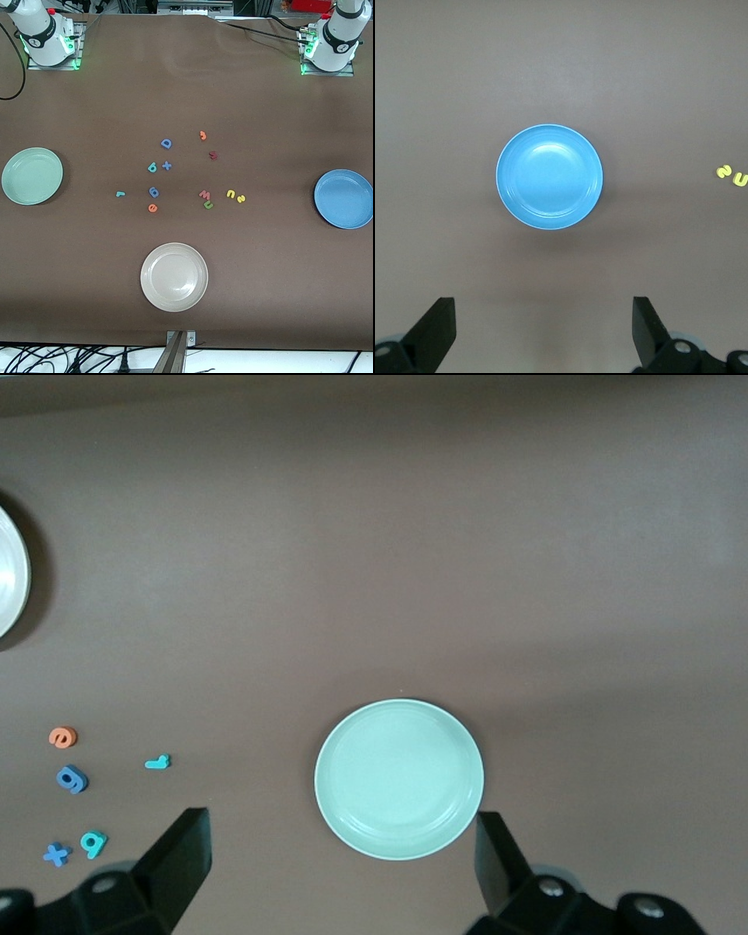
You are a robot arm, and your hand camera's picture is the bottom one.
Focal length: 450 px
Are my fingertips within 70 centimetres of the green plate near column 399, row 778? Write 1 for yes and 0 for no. 1
